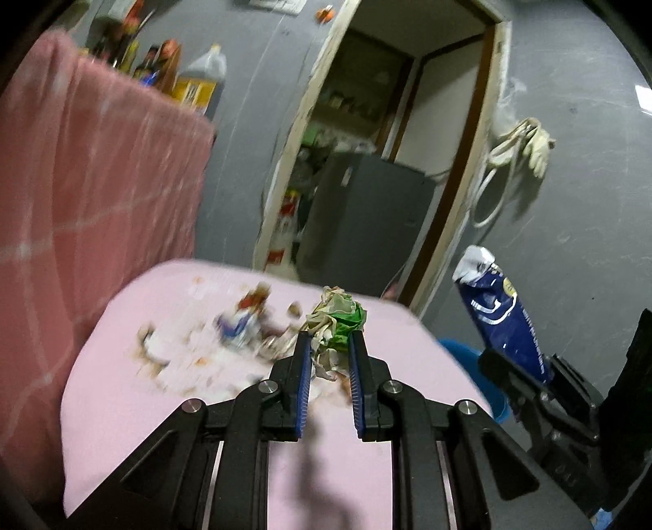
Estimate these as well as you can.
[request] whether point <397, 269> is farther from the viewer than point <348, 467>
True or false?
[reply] true
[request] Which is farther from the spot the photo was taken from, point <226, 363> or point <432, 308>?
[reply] point <432, 308>
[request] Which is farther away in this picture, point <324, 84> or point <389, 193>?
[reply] point <324, 84>
